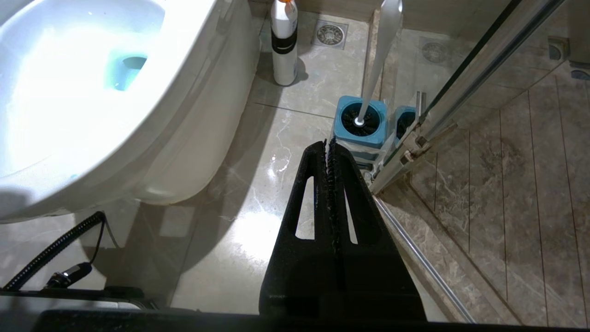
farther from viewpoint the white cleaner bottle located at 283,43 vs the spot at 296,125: spot at 296,125
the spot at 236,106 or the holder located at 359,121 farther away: spot at 236,106
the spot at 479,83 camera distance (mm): 282
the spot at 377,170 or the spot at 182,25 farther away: spot at 377,170
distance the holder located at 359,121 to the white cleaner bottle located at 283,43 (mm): 258
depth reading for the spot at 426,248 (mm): 633
